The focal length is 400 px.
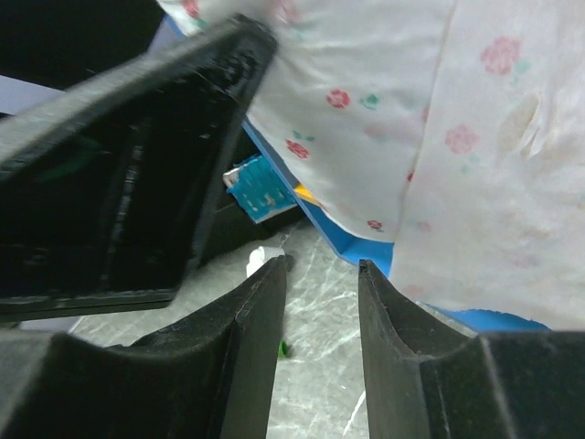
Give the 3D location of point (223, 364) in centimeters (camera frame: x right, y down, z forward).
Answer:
(-1.2, 2.5, 7.1)

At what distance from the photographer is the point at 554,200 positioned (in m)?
0.109

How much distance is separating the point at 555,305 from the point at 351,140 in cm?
9.7

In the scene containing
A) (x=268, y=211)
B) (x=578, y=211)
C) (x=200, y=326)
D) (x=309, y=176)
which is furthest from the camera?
(x=268, y=211)

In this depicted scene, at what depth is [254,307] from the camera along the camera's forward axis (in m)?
0.097

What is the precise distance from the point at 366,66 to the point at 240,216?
17.76 inches

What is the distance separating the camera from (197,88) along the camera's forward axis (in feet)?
0.328

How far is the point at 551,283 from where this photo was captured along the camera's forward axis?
13.0 cm

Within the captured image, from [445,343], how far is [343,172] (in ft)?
0.243

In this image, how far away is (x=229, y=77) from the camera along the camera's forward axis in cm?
10.1

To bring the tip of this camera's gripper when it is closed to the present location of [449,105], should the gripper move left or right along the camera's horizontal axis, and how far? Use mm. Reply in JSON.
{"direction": "right", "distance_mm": 31}

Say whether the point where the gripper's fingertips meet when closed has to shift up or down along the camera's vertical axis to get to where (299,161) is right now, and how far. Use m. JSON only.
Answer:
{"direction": "up", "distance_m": 0.038}

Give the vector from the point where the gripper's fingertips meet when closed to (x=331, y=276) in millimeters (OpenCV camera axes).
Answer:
(41, 56, 362)

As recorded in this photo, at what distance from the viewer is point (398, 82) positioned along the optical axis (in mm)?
101

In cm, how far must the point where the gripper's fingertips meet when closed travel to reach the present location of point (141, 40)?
11.2

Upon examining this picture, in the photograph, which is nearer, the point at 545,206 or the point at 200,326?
the point at 200,326

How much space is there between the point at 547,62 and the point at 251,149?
41.3cm

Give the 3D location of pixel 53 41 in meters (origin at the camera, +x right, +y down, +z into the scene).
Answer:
(-0.085, -0.063, 0.150)

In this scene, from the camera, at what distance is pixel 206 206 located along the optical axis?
12.0 cm

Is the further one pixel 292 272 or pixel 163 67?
pixel 292 272

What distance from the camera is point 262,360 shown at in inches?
4.07

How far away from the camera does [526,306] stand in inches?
5.55

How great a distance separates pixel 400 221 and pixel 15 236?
0.365 feet

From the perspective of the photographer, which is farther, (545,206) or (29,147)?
(545,206)

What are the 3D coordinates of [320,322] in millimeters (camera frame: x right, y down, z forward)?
(35, 124, 478)

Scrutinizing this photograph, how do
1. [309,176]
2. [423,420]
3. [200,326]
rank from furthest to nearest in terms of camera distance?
[309,176] > [200,326] > [423,420]
